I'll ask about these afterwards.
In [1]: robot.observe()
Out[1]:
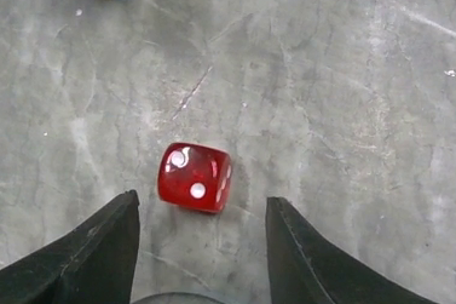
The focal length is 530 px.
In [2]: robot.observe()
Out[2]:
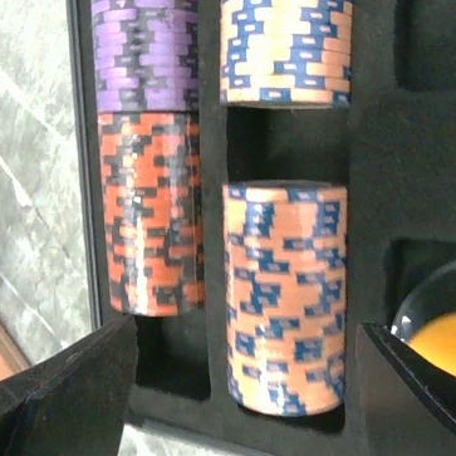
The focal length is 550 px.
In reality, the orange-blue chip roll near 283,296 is 3.6 cm wide.
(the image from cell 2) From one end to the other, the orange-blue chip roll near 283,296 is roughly 6.9 cm.
